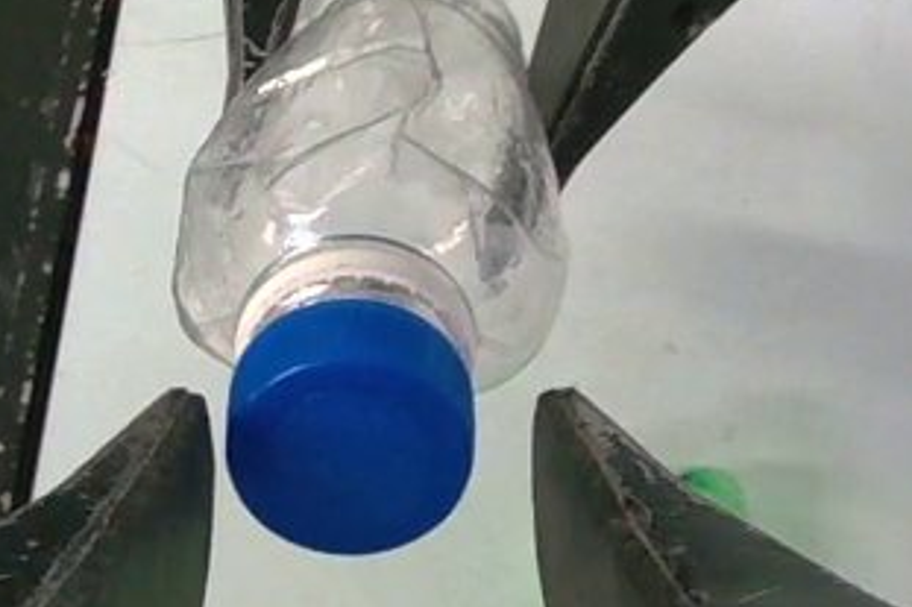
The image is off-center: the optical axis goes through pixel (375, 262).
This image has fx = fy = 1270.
> Relative to the camera, where is the bottle? Axes are x right, y down, z forward; units are millimeters.
(-1, 0, 161)
